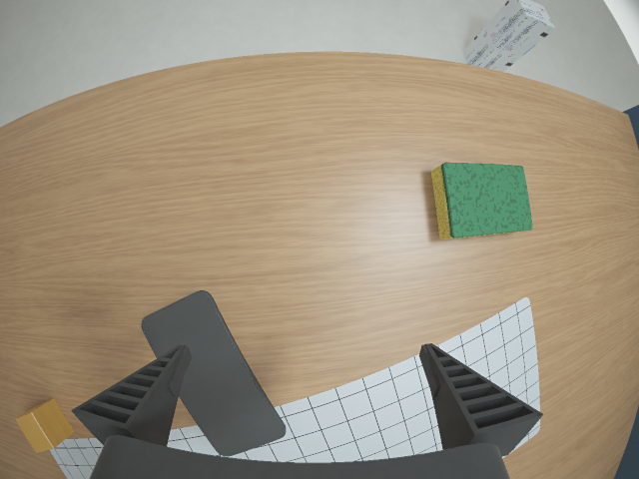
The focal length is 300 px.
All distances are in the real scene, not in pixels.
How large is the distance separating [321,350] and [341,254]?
87mm

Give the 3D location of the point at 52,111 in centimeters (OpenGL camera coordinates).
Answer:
(-31.8, 15.3, -23.5)

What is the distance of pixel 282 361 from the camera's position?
25.0cm

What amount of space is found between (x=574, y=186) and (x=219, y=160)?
0.442 meters

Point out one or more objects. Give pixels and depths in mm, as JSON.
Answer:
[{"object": "sponge", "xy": [480, 200], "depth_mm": 251}, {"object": "cube", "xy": [45, 426], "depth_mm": 178}, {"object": "phone", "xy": [215, 375], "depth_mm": 234}]

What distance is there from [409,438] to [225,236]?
275 millimetres

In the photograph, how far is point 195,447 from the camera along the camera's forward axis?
23.3 cm

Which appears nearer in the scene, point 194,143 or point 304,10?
point 194,143

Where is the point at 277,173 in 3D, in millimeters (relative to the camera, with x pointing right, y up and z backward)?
(-37, 59, -260)

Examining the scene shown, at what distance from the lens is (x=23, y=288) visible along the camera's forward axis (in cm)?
22.0

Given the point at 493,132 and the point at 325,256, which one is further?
the point at 493,132

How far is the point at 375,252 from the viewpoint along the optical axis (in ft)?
0.870

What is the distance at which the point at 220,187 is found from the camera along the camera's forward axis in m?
0.253

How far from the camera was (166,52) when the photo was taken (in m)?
1.136

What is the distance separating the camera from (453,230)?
24.6cm

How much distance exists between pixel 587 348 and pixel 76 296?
64.5 cm

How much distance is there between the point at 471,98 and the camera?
29.0 centimetres
